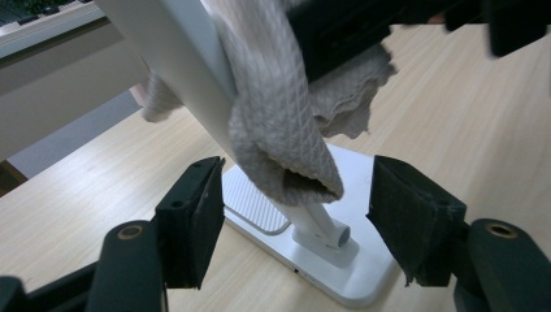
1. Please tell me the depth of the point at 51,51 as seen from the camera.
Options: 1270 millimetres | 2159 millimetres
1270 millimetres
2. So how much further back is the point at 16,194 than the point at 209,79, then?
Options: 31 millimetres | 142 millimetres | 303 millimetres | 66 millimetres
303 millimetres
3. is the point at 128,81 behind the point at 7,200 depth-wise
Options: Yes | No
Yes
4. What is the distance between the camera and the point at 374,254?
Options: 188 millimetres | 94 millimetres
188 millimetres
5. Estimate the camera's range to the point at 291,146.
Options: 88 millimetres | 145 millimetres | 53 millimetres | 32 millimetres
88 millimetres
